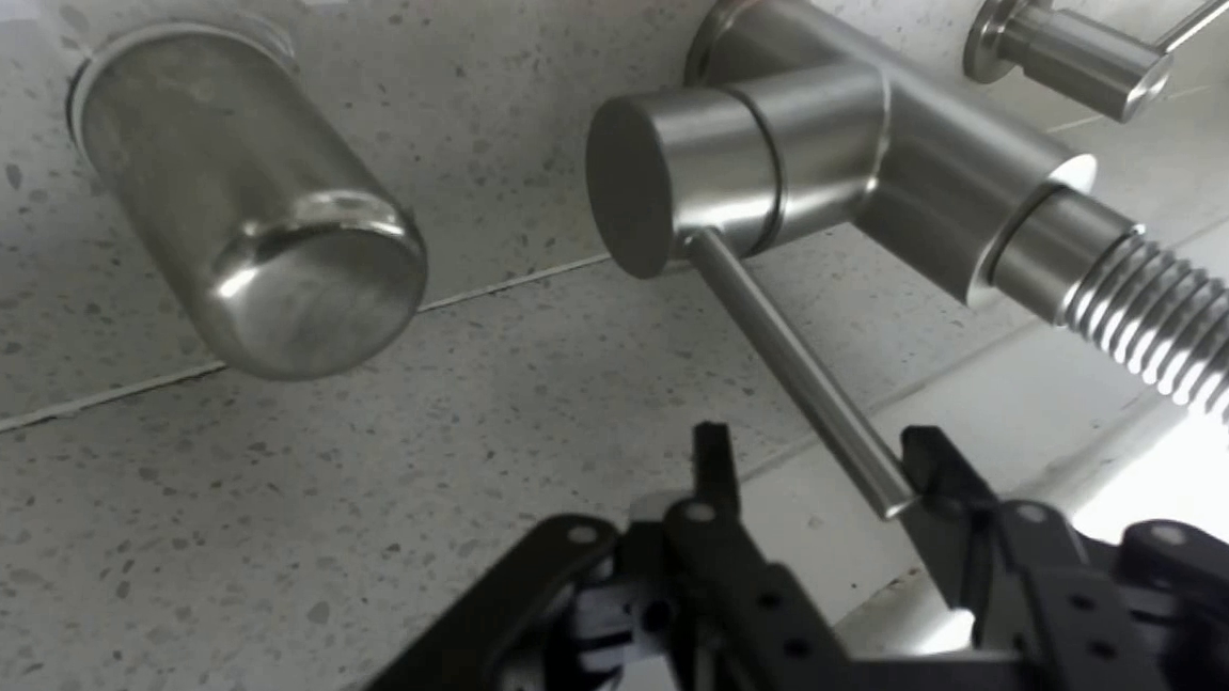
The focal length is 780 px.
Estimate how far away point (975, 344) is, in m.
0.289
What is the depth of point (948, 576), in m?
0.140
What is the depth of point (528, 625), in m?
0.097
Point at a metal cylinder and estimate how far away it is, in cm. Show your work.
Location: (258, 214)
Opposite edges: (152, 257), (338, 134)
Size in the image = √((338 − 152)² + (257 − 134)²) = 223 px
Real size ≈ 3.9 cm
Distance from the camera = focal length × real size ÷ size in the image = 780 × 3.9 ÷ 223 = 13.6 cm
